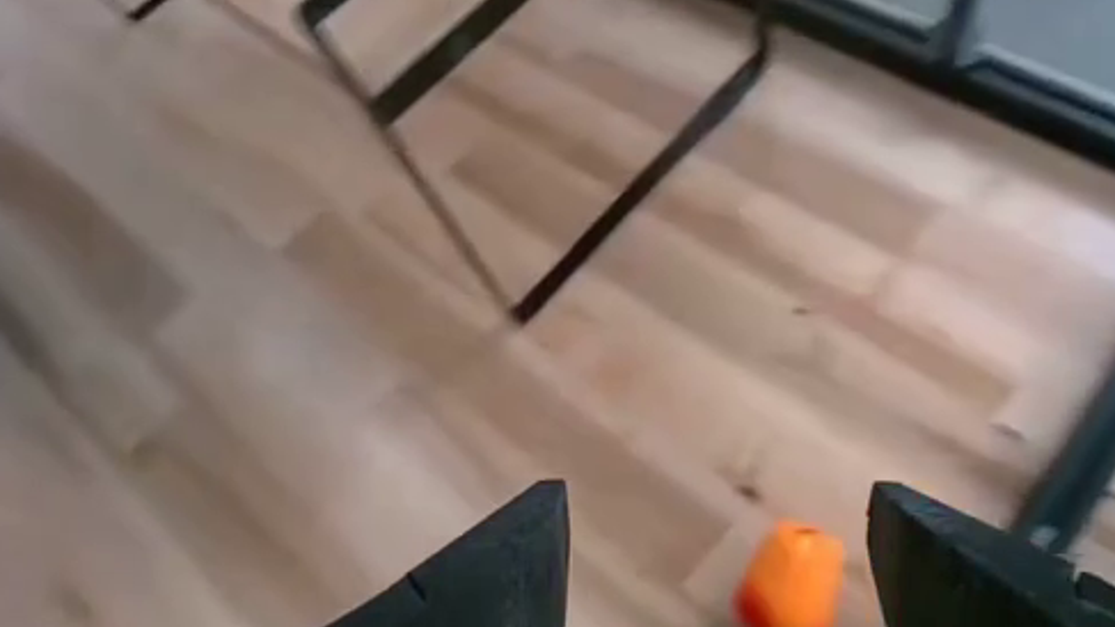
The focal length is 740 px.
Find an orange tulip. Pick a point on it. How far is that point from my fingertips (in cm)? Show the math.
Where the fingertips would meet: pixel (735, 506), depth ≈ 10.9 cm
Orange tulip: pixel (791, 584), depth ≈ 26.3 cm
Forward = object depth - fingertip depth = 26.3 - 10.9 = 15.4 cm
Right of the fingertips ≈ 3.5 cm
Down from the fingertips ≈ 5.4 cm
Straight-line distance = √(forward² + right² + down²) = √(15.4² + 3.5² + 5.4²) = 16.7 cm
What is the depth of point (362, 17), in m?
0.47
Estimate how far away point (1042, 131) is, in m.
0.36
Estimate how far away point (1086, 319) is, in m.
0.32
